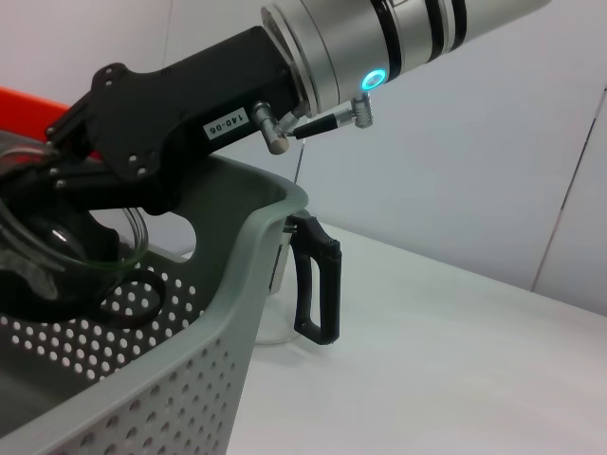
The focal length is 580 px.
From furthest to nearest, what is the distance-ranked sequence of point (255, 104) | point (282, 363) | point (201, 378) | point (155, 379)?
point (282, 363) > point (255, 104) > point (201, 378) > point (155, 379)

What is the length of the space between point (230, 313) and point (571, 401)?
44.4 cm

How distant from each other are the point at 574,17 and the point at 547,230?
279 mm

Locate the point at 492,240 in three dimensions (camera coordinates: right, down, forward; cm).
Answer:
(28.0, 1.3, 83.1)

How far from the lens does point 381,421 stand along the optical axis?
43.9cm

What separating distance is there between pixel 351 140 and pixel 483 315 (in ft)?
1.09

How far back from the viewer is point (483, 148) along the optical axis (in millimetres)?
810

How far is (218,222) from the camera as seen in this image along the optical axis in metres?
0.30

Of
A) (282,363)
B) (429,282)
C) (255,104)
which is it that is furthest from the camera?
(429,282)

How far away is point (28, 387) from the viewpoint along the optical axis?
0.37m

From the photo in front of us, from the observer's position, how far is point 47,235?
0.827ft

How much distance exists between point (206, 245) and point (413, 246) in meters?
0.61

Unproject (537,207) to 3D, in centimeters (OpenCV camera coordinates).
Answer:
(33.1, -3.3, 80.2)

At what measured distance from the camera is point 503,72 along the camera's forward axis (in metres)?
0.78

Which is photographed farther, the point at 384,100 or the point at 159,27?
the point at 384,100

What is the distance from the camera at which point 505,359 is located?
585mm

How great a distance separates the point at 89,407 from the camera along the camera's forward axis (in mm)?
151

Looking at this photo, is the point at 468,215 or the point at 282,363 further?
the point at 468,215

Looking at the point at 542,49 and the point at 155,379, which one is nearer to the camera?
the point at 155,379

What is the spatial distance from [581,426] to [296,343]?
25.2cm

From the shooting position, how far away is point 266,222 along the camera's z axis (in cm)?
21.4

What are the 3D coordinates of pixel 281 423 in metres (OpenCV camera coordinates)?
(-0.011, 0.136, 0.411)

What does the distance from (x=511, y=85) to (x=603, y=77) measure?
11.0cm
